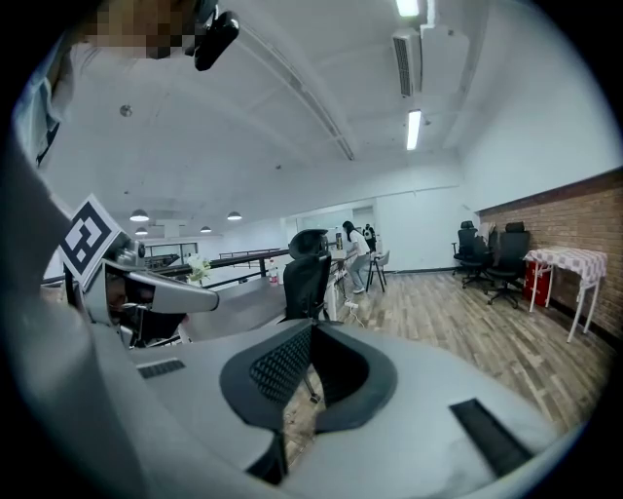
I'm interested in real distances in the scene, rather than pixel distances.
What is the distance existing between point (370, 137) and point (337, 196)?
5.738 feet

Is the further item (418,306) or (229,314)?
(418,306)

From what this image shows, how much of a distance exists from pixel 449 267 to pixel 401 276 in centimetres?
124.7

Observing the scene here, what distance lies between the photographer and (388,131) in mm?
2525

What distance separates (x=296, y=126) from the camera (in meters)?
2.467

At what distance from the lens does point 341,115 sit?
211.2 centimetres

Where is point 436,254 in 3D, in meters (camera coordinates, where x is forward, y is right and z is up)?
(2.944, 2.975, -0.226)

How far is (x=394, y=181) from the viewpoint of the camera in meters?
3.252

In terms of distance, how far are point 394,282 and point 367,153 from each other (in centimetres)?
335.3

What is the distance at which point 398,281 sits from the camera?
9.636ft

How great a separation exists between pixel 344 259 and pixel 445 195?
2954mm

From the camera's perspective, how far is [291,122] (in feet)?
7.700

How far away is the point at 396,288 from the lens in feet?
8.330

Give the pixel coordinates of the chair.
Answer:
(306, 277)

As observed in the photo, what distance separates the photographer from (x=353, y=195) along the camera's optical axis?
3816 millimetres

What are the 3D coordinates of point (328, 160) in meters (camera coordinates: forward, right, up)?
(3.928, 0.438, 2.485)

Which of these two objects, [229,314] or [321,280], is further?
[321,280]

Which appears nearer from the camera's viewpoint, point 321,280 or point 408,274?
point 321,280
